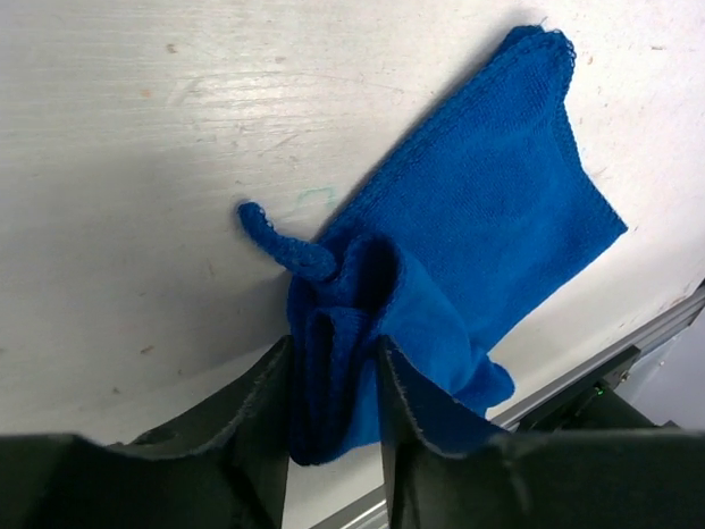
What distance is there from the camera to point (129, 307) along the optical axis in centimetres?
11.6

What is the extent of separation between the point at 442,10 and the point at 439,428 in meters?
0.10

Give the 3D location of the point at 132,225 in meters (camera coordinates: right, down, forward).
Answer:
(-0.052, -0.009, 0.104)

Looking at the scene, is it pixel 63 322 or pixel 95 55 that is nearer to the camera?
pixel 95 55

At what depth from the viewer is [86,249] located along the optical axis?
10.1 cm

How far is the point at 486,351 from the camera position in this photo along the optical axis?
0.23 m

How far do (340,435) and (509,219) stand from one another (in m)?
0.11

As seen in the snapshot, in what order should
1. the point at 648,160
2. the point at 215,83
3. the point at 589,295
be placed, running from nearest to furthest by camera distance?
the point at 215,83, the point at 648,160, the point at 589,295

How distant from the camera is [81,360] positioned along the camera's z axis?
11.7cm

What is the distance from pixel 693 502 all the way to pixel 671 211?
1.175 feet

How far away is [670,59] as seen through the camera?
19.5 cm

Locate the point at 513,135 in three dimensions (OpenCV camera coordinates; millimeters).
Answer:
(58, -46, 156)

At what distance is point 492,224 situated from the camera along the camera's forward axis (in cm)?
17.8

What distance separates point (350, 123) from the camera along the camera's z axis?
121 mm

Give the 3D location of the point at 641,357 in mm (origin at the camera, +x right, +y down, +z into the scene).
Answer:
(359, 114, 534)

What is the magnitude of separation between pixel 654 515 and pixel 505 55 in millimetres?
135

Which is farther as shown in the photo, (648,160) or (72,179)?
(648,160)

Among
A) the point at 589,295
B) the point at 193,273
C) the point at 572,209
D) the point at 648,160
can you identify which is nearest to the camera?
the point at 193,273

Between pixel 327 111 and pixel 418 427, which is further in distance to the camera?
pixel 327 111

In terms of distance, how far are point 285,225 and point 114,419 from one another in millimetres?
79

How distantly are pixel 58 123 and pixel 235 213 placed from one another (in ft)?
0.14

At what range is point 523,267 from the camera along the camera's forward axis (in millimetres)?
211

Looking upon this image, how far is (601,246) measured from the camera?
22.2cm
